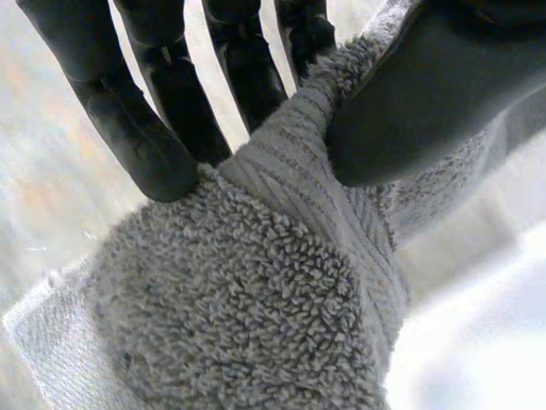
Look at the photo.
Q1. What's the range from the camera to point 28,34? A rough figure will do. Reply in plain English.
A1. Its depth is about 58cm.

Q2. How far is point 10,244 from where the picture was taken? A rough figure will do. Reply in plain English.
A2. It's 57cm away.

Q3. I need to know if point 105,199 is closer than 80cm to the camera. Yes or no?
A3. yes

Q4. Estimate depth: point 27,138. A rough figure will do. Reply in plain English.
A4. Roughly 58cm from the viewpoint.

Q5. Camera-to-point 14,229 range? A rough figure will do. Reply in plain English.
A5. Approximately 57cm.

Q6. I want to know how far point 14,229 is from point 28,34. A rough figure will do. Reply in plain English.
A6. Around 27cm, point to point.

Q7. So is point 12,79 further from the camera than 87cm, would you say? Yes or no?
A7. no

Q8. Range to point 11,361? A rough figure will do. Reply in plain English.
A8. I'd say 56cm.

